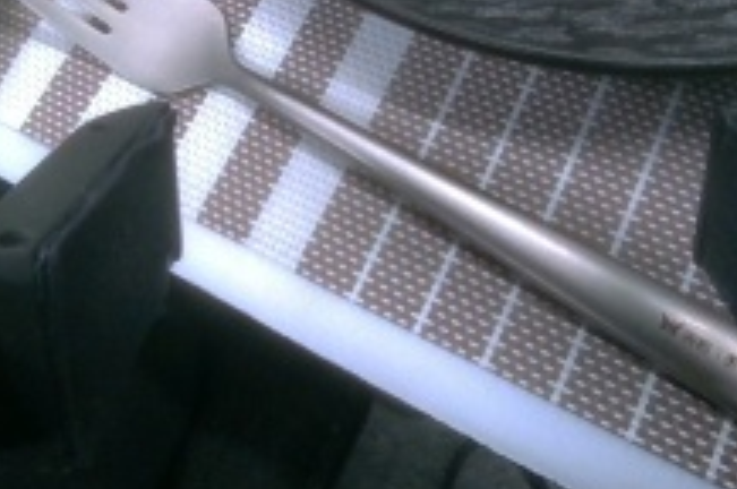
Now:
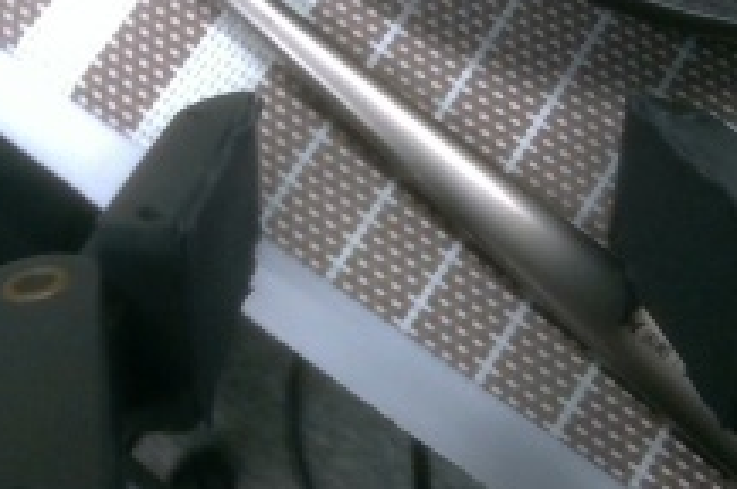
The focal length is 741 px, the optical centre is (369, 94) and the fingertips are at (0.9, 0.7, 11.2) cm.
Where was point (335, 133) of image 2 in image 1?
[402, 214]
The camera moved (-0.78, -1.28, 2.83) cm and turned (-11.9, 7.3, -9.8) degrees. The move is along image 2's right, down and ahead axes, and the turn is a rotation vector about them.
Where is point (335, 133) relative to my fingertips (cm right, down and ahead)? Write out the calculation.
Same point in image 1: (402, 214)
Lens distortion: small
Without the rotation = (402, 214) rotated by (11.9, -7.3, 9.8) degrees = (300, 55)
Parallax in y = 55 - 133 = -78 px
Pixels from centre = 55 - 94 = -39 px
Depth = (focal length × move down - pixels from centre × move ahead) / parallax = (741 × (-1.28) - (-39) × 2.83) / (-78) = (-948.48 - (-110.37)) / (-78) = -838.11 / (-78) = 10.7 cm
Right of the camera = (x - centre x) × depth / focal length = (335 - 369) × 10.7 / 741 = -0.5 cm
Down from the camera = (y - centre y) × depth / focal length = (133 - 94) × 10.7 / 741 = 0.6 cm
Offset = (right, down, depth) - fingertips = (-0.5, 0.6, 10.7) - (0.9, 0.7, 11.2) = (-1.4, -0.1, -0.5) cm
Between the fingers? yes
